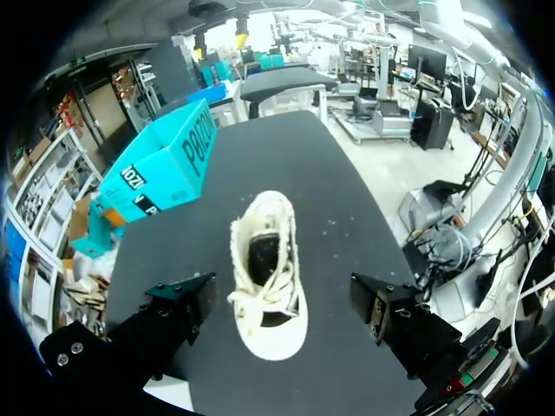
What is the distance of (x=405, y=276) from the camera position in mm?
238

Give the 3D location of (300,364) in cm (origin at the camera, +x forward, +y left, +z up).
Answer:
(18.9, -2.5, -20.8)

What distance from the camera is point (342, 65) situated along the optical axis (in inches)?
107.97

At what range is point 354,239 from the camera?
0.973 feet

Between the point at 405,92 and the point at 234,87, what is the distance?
211.6cm

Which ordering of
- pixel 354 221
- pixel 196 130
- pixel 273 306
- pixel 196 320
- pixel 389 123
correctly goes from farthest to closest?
1. pixel 389 123
2. pixel 196 130
3. pixel 354 221
4. pixel 273 306
5. pixel 196 320

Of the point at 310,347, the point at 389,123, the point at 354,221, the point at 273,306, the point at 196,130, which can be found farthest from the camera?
the point at 389,123

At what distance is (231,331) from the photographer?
0.230 meters

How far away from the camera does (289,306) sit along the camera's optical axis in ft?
0.609

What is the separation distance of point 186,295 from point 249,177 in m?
0.393

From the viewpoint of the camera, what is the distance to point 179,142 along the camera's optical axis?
1.117ft

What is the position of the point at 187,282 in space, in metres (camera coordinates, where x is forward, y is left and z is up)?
(0.078, 0.047, -0.035)

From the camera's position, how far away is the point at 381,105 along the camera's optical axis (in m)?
1.446

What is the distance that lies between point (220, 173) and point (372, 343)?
49.8cm

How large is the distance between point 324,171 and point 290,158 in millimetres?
103

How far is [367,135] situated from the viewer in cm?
166.3

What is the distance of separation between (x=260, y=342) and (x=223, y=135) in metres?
0.657

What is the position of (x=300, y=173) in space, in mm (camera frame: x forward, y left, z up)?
(417, -42, 92)

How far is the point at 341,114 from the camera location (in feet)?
6.696

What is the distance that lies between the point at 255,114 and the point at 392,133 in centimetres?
145.4

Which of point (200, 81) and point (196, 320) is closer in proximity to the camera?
point (196, 320)

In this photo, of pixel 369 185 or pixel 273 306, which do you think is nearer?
pixel 273 306

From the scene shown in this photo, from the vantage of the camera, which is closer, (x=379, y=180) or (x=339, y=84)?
(x=379, y=180)
